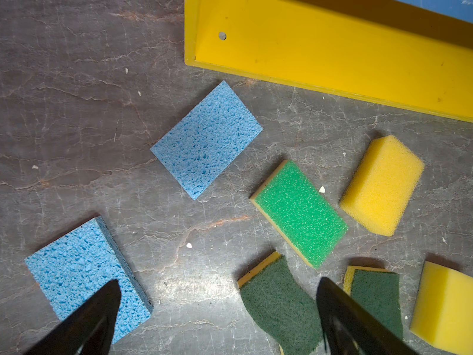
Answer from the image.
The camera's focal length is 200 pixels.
1. At what distance from the camera does the yellow sponge at (x=375, y=198) appear?
A) 106.4 cm B) 52.4 cm C) 25.8 cm
C
2. The dark green sponge at (x=280, y=307) left of the gripper?
A) No B) Yes
A
3. With 7 cm more along my pointing direction, would I still be short of the bright green sponge at (x=288, y=200)?
A) Yes B) No
A
4. To point the jaws dead-on at the blue sponge at (x=205, y=141), how much should they move horizontally and vertically in the end effector's frame in cm?
left by 1.5 cm and up by 1.5 cm
